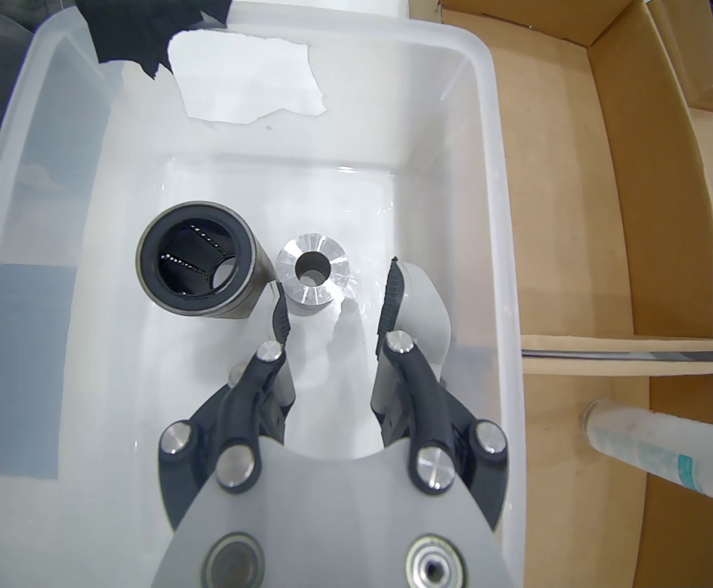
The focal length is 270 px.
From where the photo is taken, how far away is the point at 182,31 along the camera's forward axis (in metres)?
0.108

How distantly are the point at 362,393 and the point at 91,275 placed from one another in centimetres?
19.8

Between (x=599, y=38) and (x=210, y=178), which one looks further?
(x=599, y=38)

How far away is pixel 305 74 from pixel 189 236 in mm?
100

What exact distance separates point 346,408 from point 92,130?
22.0 cm

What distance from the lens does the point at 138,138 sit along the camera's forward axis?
0.174 m

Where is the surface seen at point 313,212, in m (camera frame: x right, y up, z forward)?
(-0.024, 0.053, 0.196)

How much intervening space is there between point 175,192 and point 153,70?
8.2cm

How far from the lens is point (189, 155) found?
18.9 cm

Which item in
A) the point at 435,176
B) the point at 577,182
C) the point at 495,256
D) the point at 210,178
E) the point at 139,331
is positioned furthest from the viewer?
the point at 577,182

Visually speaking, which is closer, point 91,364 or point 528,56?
point 91,364

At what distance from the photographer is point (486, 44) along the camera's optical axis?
9.22 inches

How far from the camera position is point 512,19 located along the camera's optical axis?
237 mm

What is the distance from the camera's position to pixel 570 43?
0.248 m

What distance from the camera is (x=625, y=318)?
21.0cm

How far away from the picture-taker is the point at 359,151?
0.615ft

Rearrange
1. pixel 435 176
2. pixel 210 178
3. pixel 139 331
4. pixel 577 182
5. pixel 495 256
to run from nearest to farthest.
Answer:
pixel 495 256
pixel 435 176
pixel 139 331
pixel 210 178
pixel 577 182

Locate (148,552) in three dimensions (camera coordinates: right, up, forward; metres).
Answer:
(-0.126, -0.173, 0.154)

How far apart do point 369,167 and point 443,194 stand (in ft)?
0.267

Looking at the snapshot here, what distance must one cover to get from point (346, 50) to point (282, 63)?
0.104ft

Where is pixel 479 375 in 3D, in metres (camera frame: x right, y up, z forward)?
(0.054, -0.037, 0.106)

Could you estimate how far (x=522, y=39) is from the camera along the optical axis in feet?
0.788

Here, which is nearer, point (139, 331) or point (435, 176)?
point (435, 176)
